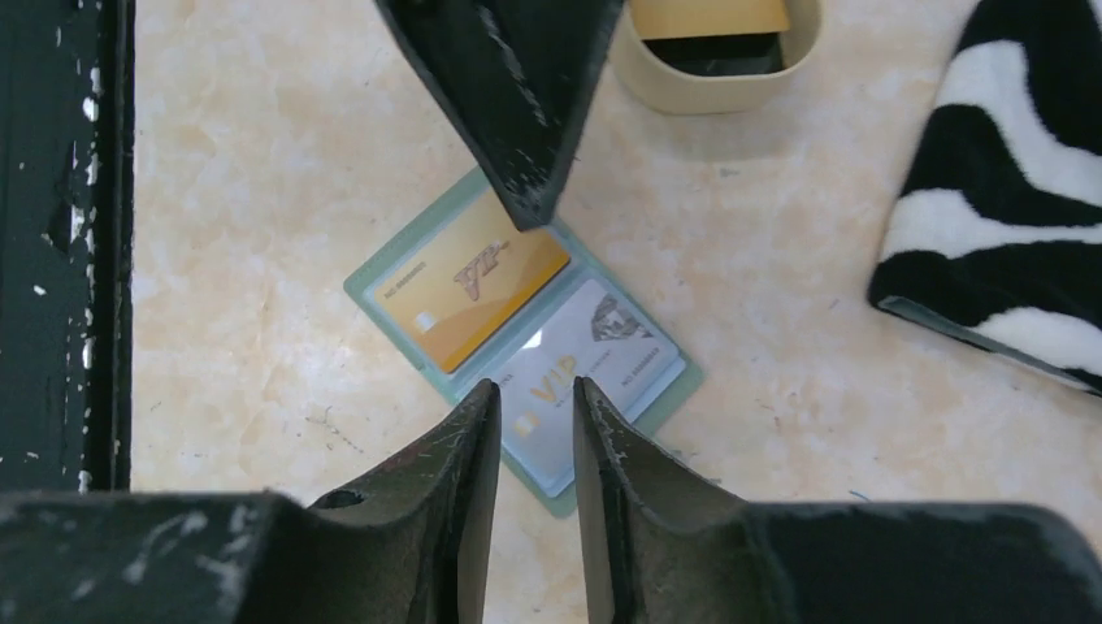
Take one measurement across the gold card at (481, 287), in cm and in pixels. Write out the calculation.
True span ≈ 5.5 cm
Endpoints: (434, 237), (510, 317)
Apparent span = sqrt((510 - 434)^2 + (317 - 237)^2) = 110 px
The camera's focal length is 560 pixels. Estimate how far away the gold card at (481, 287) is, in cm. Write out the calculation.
Depth = focal length * true span / apparent span = 560 * 5.5 / 110 = 28.0 cm
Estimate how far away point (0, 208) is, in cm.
27.2
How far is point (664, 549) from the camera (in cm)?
4.4
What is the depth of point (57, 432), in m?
0.262
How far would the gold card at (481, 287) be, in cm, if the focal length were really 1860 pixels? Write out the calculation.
Depth = focal length * true span / apparent span = 1860 * 5.5 / 110 = 93.0 cm
